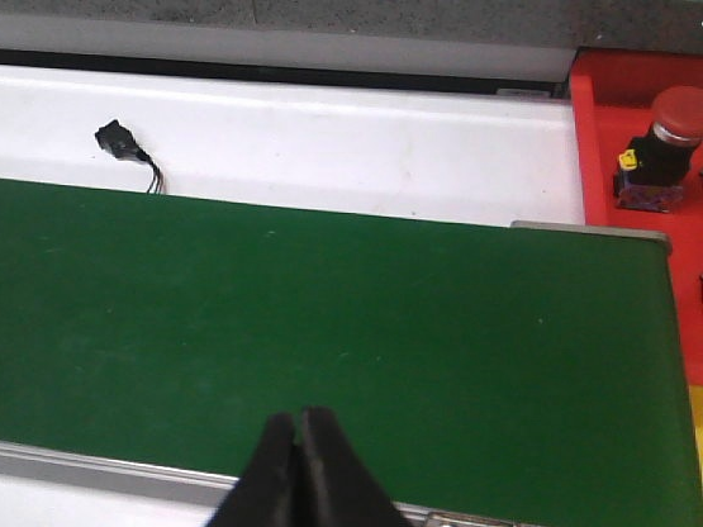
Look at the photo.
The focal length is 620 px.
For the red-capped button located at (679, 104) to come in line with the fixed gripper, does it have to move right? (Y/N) N
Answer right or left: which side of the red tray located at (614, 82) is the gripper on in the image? left
